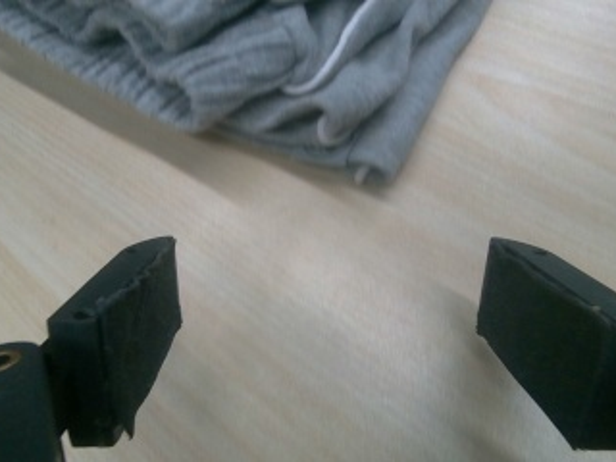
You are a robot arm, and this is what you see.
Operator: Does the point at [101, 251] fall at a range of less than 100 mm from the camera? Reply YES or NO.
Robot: NO
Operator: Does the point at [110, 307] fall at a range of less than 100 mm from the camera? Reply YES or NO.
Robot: YES
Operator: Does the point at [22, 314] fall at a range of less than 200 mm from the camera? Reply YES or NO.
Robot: YES
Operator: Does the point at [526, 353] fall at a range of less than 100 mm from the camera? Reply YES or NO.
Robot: YES
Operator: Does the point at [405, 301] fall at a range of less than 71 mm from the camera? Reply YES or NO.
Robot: NO
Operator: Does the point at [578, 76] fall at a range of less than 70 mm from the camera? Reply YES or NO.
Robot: NO
